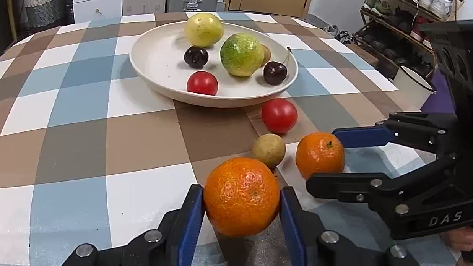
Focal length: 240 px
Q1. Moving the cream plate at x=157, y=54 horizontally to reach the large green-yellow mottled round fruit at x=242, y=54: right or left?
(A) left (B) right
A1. (B) right

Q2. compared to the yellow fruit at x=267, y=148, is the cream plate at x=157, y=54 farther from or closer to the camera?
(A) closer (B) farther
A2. (B) farther

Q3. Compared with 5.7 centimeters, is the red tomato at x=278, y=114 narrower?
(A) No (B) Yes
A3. (B) Yes

